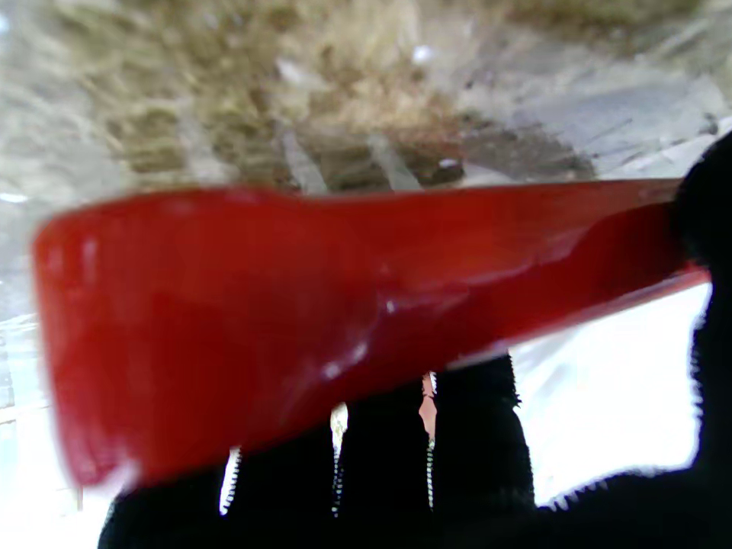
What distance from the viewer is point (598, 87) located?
0.08 meters

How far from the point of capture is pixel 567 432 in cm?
49.6

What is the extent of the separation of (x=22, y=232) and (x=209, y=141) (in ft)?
0.16

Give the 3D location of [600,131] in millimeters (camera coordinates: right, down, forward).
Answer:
(55, -34, 96)

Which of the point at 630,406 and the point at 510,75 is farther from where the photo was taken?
the point at 630,406

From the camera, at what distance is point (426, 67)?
60 mm

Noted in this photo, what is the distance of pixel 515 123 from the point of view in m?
0.08

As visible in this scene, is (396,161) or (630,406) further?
(630,406)

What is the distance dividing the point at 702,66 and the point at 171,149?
0.10m

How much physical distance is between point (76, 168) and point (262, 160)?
0.03m

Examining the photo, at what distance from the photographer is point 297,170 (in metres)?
0.08

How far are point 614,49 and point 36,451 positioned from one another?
75.5 centimetres

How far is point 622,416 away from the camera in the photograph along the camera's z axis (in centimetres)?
49.1

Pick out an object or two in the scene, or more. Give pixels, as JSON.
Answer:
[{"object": "red handle", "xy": [287, 306]}]

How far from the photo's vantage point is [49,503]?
0.56 metres

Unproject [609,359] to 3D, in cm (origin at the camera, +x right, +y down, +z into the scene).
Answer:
(30.4, 10.6, 50.6)

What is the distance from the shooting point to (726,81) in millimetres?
85

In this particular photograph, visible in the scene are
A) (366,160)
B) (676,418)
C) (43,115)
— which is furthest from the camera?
(676,418)
